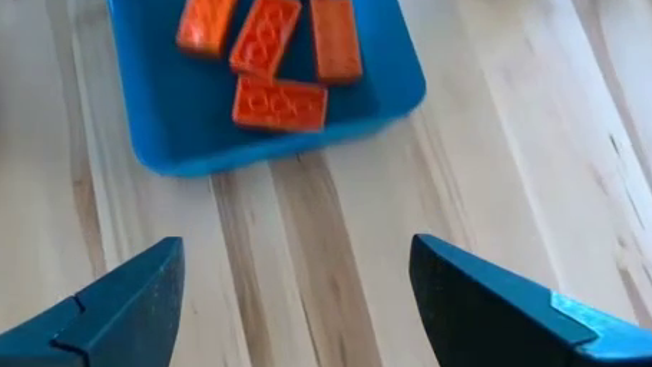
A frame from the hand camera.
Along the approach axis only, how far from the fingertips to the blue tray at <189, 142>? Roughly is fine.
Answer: Approx. 0.25m.
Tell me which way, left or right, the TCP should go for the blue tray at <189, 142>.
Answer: Left.
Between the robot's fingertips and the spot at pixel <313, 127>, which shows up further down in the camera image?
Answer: The robot's fingertips.
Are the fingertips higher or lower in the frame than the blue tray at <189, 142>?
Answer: Lower.
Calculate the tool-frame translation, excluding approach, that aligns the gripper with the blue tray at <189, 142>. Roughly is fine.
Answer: Left 0.06m and down 0.05m.
